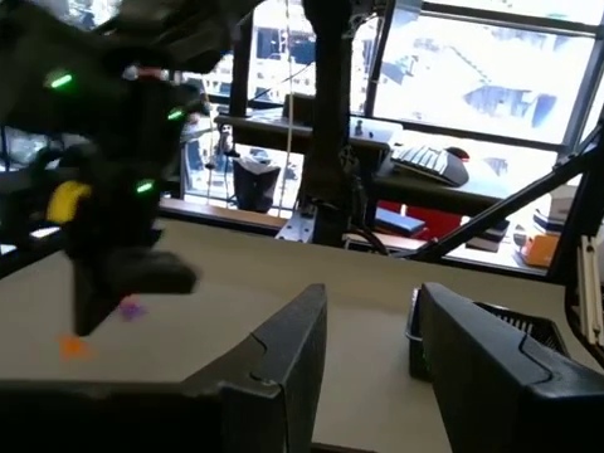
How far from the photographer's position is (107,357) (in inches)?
15.79

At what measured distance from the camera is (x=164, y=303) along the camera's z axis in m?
0.50

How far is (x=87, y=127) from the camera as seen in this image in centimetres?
26.3

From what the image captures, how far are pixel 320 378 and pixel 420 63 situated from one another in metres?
3.41

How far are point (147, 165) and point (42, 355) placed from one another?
0.772 ft

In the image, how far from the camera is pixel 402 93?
321.5cm

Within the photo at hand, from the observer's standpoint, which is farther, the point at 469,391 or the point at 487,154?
the point at 487,154

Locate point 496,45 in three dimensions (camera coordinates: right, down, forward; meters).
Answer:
(1.458, -1.353, 2.965)

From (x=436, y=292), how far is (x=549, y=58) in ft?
11.82

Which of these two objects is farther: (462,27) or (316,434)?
(462,27)

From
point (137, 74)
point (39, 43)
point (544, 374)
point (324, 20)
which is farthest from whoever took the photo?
point (324, 20)

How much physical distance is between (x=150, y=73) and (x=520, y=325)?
44.4cm

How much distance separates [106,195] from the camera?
286 mm

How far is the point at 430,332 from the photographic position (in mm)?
90

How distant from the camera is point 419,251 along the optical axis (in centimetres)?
65.4

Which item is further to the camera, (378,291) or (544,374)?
(378,291)

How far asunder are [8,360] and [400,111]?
324.5 cm

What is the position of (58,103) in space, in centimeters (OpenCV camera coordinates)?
(-14.0, -7.1, 24.3)

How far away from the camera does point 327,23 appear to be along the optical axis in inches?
19.46

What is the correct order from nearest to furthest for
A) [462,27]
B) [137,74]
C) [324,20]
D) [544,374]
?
[544,374] → [137,74] → [324,20] → [462,27]

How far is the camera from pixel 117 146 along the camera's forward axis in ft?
0.93

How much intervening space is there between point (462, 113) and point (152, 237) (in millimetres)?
3295

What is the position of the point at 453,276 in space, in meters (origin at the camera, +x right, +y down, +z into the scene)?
(0.231, 0.076, 0.607)
